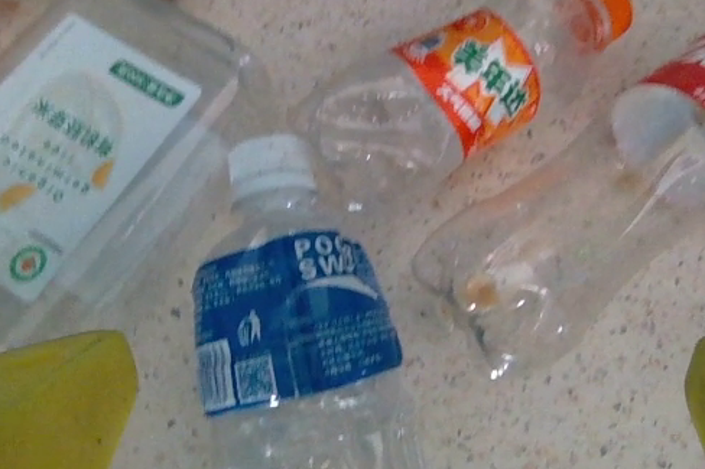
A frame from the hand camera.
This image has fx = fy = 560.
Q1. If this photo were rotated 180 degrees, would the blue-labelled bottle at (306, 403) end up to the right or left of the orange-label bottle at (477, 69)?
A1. right

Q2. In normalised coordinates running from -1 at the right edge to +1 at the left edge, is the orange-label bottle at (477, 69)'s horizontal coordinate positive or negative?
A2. negative

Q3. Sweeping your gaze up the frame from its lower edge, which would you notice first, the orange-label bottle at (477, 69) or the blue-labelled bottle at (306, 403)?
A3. the blue-labelled bottle

